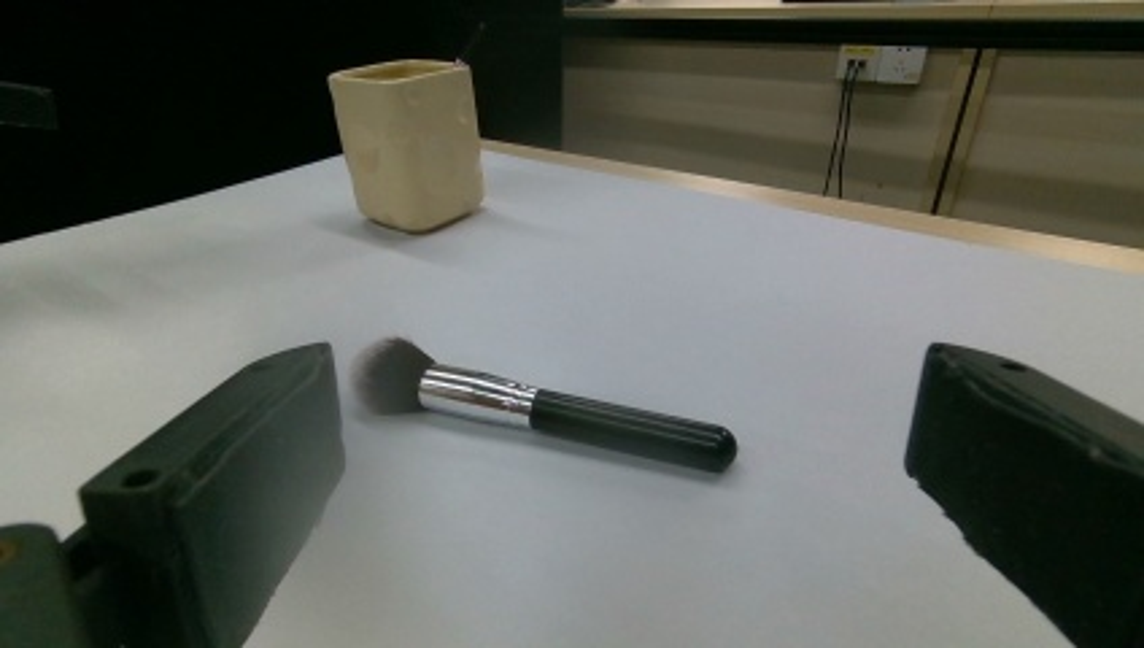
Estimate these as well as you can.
Next, the distance between the cream square cup located at (403, 101) and the brush handle located at (692, 444). Answer in a sentence.
The Euclidean distance from the cream square cup located at (403, 101) to the brush handle located at (692, 444) measures 11.7 in.

What's the camera's distance to the cream square cup? Answer in a sentence.
Relative to the camera, the cream square cup sits at a depth of 15.1 in.

How wide must the gripper open to fit around the cream square cup? Tell me briefly.
The cream square cup is roughly 3.8 in across.

The brush handle: how wide? Tell me briefly.
Measured across, the brush handle comes to 0.7 in.

real length of the brush handle? Answer in a sentence.
The longest visible dimension of the brush handle is 3.1 in.

